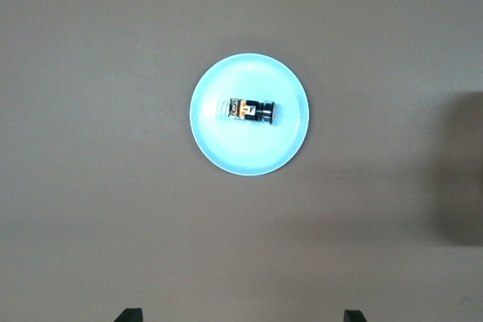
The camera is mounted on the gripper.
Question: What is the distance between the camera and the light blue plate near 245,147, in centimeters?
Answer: approximately 55 cm

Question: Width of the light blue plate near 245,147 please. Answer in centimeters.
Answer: approximately 19 cm

